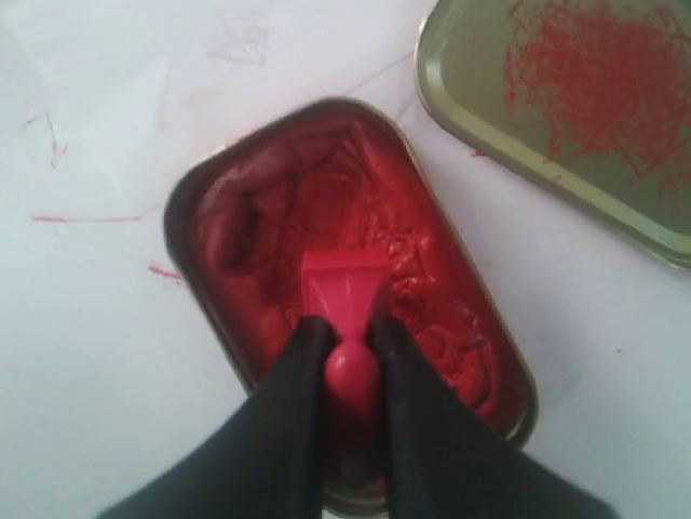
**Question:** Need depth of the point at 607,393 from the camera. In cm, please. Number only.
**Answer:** 18.7

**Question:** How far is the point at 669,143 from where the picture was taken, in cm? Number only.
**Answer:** 18.0

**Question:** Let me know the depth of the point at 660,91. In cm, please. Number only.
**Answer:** 17.9

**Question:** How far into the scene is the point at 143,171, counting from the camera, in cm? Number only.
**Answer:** 18.7

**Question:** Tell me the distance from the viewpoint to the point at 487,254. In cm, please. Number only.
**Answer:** 18.5

